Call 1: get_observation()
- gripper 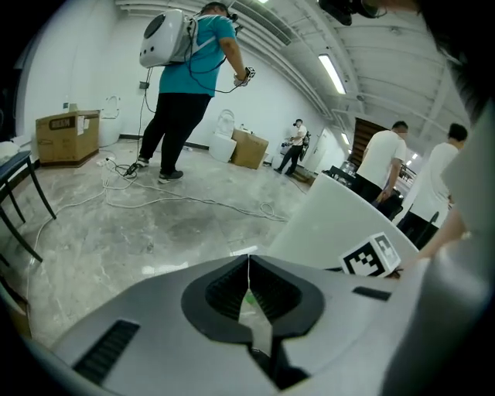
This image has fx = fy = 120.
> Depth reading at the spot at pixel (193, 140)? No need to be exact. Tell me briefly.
Looks like 2.3 m.
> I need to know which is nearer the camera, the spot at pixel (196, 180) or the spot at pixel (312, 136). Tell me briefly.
The spot at pixel (196, 180) is in front.
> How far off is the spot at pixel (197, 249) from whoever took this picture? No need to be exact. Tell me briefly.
Roughly 0.6 m from the viewpoint.
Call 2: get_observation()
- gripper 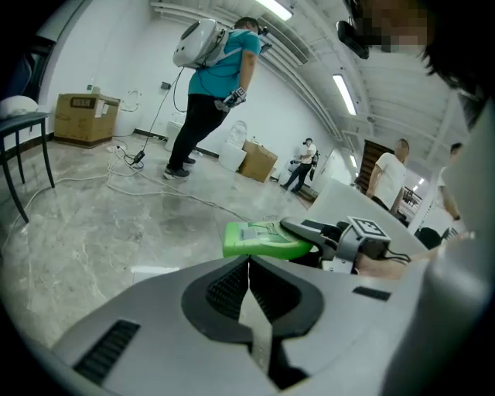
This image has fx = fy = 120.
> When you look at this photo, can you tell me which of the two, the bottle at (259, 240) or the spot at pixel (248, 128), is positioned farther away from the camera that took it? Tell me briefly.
Probably the spot at pixel (248, 128).
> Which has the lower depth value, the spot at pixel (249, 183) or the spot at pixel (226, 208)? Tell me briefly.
The spot at pixel (226, 208) is nearer.
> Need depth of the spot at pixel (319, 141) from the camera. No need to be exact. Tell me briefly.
Maybe 3.6 m.
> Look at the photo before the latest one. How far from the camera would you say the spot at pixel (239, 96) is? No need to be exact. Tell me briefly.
2.1 m from the camera.
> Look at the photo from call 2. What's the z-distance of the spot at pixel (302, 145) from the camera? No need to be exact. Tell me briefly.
The depth is 3.4 m.
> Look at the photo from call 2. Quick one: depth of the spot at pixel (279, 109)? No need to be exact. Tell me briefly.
2.5 m or so.
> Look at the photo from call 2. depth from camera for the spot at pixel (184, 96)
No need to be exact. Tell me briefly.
Somewhere near 1.7 m.
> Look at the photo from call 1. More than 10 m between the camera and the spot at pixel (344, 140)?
No
